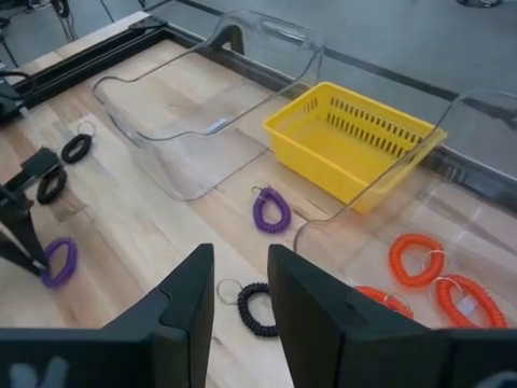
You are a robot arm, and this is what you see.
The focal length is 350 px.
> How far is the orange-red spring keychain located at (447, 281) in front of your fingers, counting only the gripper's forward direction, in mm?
Approx. 158 millimetres.
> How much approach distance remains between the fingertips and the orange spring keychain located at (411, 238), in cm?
Looks like 19.9 centimetres.
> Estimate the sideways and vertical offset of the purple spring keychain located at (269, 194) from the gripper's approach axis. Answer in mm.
The gripper should go 58 millimetres right and 82 millimetres down.
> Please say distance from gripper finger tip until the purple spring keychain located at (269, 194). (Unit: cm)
29.5 centimetres, roughly.
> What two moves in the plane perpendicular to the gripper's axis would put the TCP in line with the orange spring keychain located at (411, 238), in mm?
To center the orange spring keychain located at (411, 238) on the tool axis, the gripper moves 182 millimetres right and 98 millimetres down.
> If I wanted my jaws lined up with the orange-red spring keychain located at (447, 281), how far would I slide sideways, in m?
Approximately 0.194 metres right.
